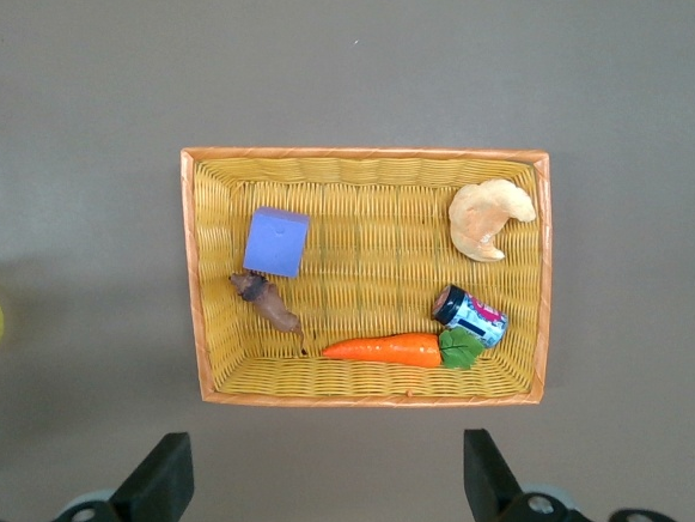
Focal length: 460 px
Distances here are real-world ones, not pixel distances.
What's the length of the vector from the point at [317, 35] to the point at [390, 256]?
27.2 centimetres
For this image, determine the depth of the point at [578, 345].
57.5 centimetres
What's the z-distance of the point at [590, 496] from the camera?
59.8 centimetres
